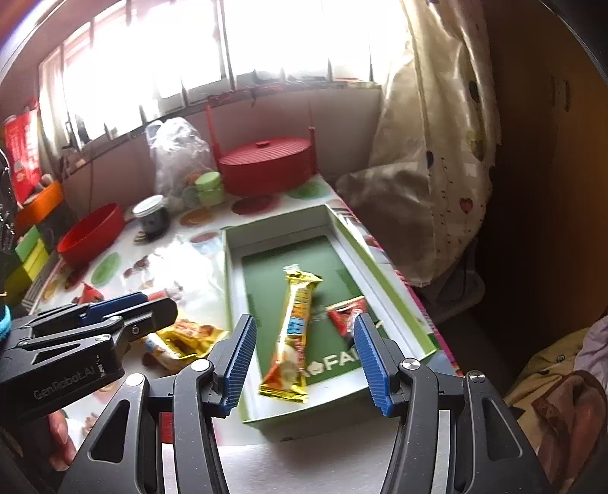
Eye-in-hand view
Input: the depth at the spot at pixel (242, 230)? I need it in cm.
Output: 30.7 centimetres
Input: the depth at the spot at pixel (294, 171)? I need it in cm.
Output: 45.2 centimetres
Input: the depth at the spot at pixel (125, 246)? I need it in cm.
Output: 38.1 centimetres
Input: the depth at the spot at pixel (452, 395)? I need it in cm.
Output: 6.0 centimetres
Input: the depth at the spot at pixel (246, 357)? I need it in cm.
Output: 9.6 centimetres
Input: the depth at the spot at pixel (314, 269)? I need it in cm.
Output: 27.3 centimetres
